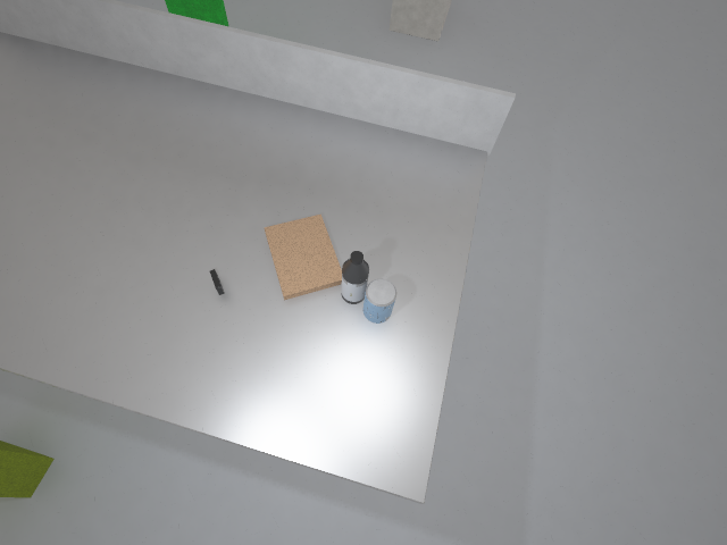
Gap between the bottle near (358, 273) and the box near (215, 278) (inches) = 11.8
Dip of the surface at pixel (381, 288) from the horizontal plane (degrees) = 0
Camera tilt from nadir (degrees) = 29
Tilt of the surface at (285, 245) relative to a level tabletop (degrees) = 0
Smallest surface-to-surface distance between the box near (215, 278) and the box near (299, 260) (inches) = 5.5
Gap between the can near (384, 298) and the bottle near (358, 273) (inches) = 0.4
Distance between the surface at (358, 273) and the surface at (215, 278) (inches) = 14.6
